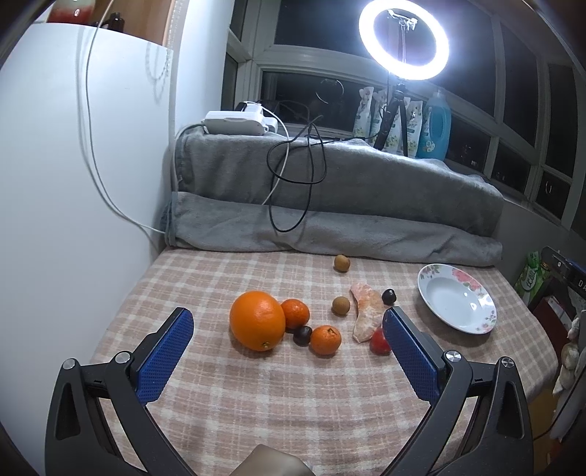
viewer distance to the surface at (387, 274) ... 15 in.
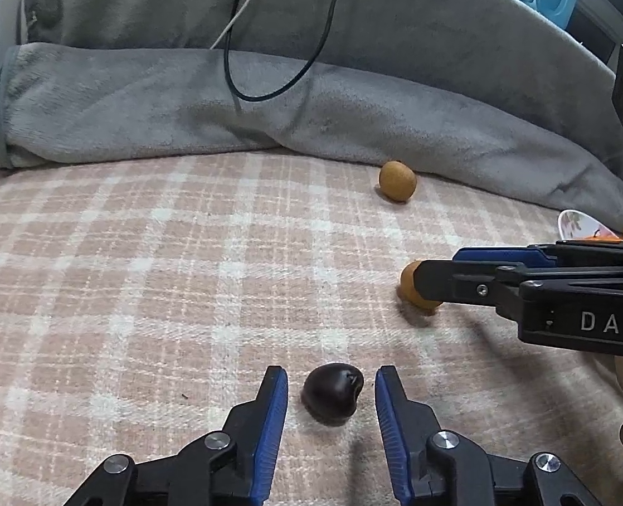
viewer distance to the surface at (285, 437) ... 5 in.
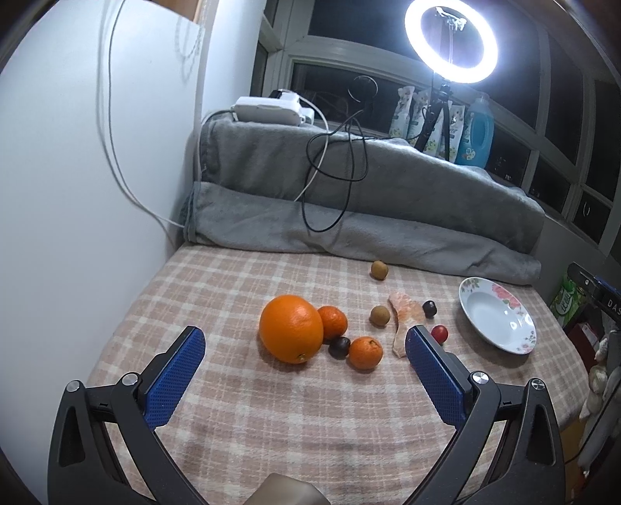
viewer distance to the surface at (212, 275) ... 13 in.
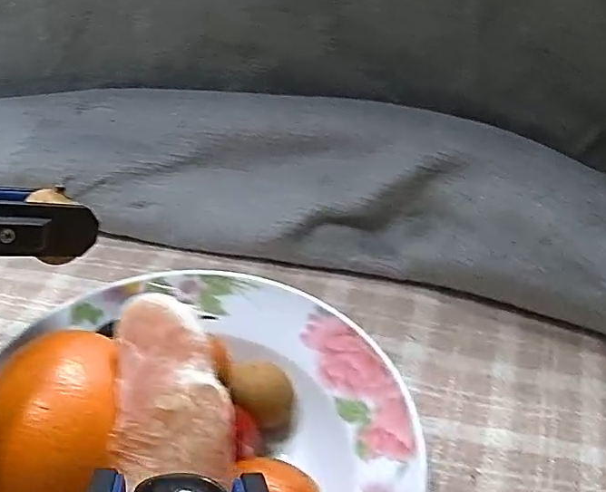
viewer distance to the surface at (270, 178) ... 12 in.
